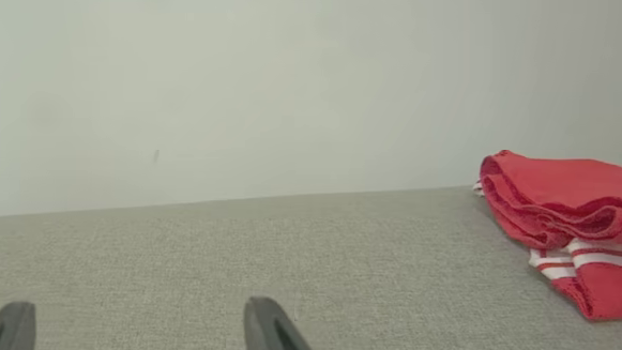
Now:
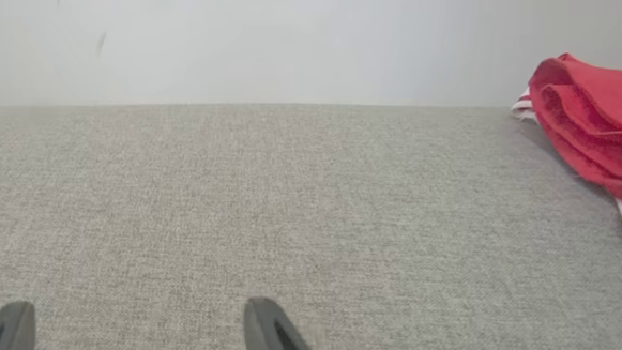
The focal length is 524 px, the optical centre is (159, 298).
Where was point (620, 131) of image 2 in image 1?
[529, 204]
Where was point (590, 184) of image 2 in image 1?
[514, 240]
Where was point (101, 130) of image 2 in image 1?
[181, 225]
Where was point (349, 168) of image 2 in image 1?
[352, 241]
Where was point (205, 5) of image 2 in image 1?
[240, 125]
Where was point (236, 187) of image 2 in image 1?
[278, 258]
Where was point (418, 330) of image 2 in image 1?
[392, 332]
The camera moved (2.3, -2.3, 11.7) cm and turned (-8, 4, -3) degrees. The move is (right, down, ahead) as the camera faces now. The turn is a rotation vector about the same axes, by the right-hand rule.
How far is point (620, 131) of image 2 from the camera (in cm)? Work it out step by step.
Same point in image 1: (529, 204)
Lens distortion: too large to triangulate
Depth ≈ 20.2 cm
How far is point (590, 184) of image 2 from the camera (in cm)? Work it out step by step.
Same point in image 1: (514, 240)
Lens distortion: too large to triangulate
Depth ≈ 21.2 cm
